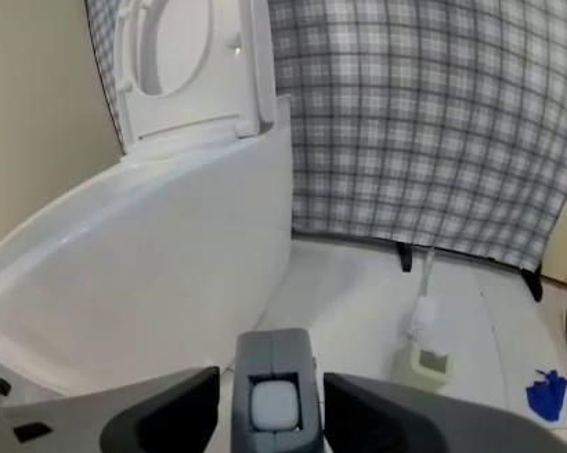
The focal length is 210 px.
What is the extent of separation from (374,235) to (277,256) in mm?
375

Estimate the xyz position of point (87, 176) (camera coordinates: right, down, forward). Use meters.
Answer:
(-0.984, -0.312, 0.838)

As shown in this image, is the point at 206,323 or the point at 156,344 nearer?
the point at 156,344

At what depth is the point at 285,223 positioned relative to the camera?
1.800ft

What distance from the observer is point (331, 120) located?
57.7 centimetres

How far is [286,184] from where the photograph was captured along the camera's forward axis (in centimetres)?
51.1

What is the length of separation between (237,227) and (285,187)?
20.3cm

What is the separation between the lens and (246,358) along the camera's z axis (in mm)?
85

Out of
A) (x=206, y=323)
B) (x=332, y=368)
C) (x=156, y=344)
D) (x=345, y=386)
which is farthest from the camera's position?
(x=332, y=368)

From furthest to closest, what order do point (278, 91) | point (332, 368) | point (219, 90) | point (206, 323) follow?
point (278, 91) → point (332, 368) → point (219, 90) → point (206, 323)

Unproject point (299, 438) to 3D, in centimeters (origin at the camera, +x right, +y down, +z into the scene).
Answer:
(0.8, 8.4, 5.7)

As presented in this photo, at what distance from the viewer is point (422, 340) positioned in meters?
0.42

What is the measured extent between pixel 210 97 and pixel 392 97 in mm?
437

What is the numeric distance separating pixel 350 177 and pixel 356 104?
20.9 cm

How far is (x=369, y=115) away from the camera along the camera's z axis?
0.54 m

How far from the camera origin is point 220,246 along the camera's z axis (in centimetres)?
30.9

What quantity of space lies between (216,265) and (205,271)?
2.5cm

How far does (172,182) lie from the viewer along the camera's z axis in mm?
212

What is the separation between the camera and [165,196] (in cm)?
20.6

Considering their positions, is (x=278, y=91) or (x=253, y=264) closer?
(x=253, y=264)

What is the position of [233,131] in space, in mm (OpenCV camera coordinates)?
(-84, -165, 352)

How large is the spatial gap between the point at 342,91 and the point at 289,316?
0.62 m

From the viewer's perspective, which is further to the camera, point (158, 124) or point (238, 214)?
point (158, 124)
